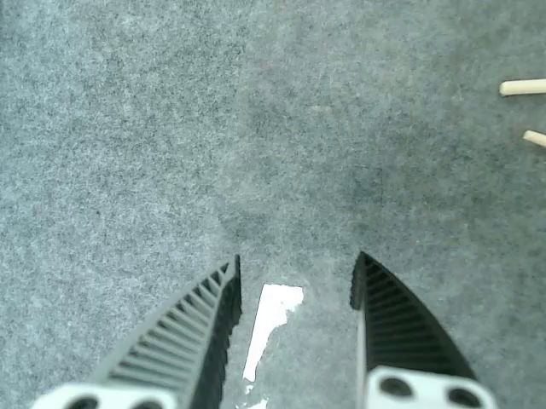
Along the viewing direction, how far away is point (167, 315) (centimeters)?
9.7 centimeters

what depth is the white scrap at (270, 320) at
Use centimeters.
19.5 centimeters

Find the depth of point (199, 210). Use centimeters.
20.1 centimeters

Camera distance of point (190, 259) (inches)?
8.0 inches

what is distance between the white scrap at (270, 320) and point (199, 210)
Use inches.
2.7 inches

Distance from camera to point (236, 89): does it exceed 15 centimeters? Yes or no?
yes

